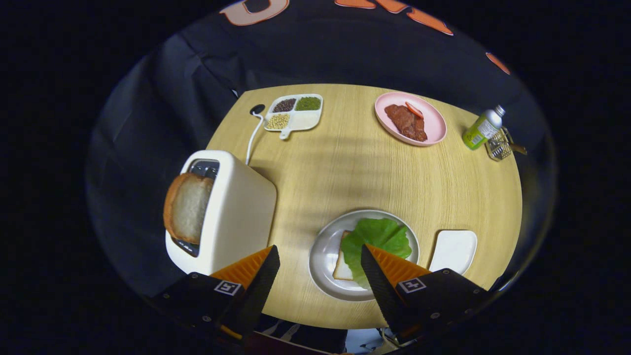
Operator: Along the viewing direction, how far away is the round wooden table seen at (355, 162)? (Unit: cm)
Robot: 35 cm
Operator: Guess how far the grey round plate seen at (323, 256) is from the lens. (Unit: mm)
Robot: 275 mm
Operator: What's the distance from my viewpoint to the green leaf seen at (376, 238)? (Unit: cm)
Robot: 26 cm
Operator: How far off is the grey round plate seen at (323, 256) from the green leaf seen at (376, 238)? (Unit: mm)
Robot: 106 mm
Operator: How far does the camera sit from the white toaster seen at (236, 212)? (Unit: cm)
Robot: 20 cm
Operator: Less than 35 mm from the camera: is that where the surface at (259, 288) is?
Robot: no
